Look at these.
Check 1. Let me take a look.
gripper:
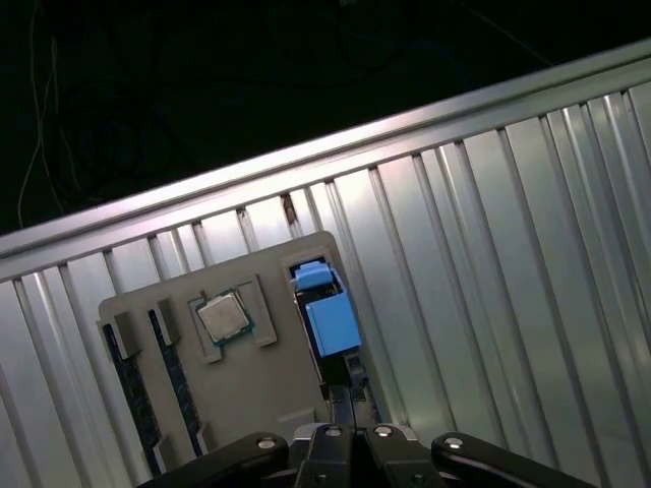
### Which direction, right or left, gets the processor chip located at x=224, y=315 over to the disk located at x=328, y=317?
Right.

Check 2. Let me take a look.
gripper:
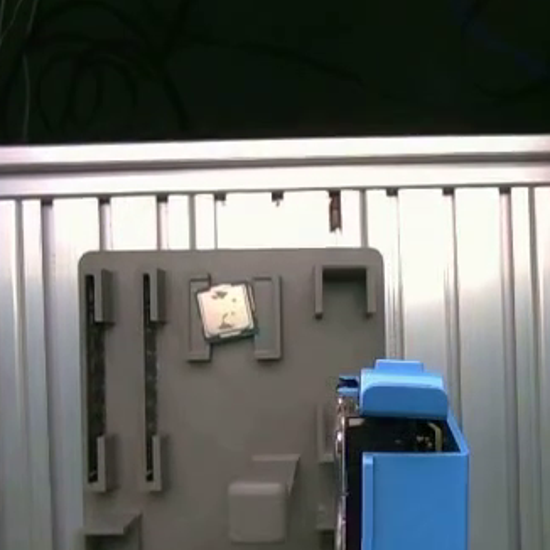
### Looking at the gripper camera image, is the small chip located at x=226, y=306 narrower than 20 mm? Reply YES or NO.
NO.

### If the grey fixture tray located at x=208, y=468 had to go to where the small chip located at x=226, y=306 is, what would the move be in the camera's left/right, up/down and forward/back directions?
15 mm right, then 109 mm up, then 12 mm back.

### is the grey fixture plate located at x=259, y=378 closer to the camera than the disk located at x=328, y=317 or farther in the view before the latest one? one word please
Farther.

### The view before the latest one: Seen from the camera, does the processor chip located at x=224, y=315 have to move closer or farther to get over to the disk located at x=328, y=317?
Closer.

